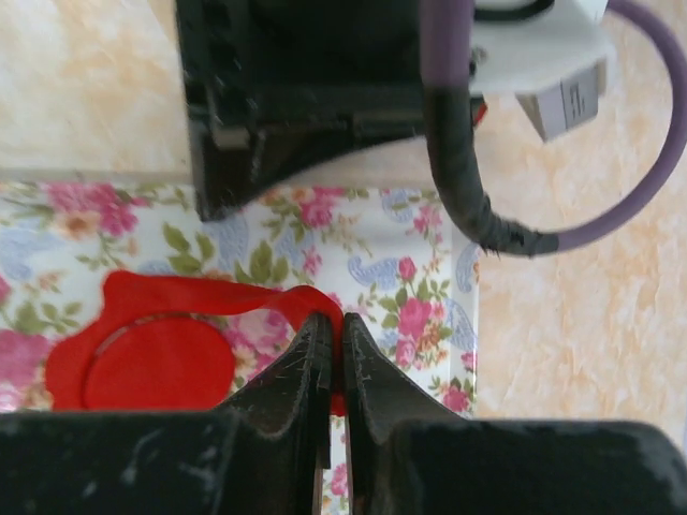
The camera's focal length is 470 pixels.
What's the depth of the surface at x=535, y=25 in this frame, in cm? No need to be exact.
16
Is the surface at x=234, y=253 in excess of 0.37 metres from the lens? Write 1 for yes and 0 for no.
0
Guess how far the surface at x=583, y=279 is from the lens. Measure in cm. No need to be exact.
35
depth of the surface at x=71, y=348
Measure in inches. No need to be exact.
8
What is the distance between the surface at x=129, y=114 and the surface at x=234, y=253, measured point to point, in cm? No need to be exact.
8
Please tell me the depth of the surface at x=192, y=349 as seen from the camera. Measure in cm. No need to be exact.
22
